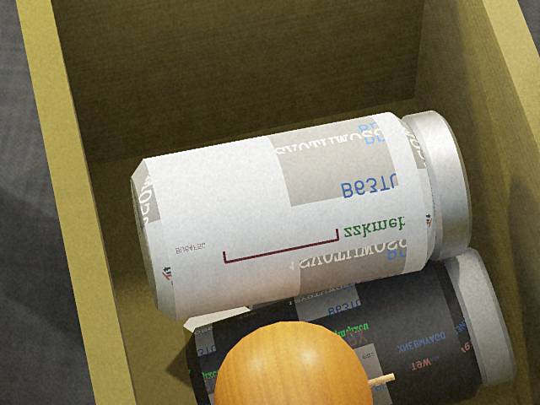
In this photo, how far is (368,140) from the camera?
0.63 meters

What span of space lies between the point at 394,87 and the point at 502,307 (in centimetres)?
14.2

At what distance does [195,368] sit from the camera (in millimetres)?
657

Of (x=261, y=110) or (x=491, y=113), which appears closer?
(x=491, y=113)

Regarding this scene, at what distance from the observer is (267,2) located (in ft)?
2.41

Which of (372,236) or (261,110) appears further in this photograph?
(261,110)

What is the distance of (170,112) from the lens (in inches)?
31.19

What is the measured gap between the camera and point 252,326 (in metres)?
0.66

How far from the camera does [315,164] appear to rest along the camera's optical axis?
2.042 ft

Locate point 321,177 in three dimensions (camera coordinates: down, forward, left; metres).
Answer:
(-0.010, 0.620, -0.020)

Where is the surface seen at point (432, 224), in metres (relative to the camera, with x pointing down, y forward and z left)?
(0.008, 0.630, -0.064)

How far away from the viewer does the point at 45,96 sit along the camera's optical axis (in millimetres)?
638

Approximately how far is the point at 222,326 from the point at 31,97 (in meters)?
0.23

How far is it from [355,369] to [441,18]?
205 millimetres

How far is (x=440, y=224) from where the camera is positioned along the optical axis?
24.86 inches

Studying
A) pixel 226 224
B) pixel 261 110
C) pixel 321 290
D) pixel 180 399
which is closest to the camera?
pixel 226 224

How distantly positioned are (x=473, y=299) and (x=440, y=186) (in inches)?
2.07
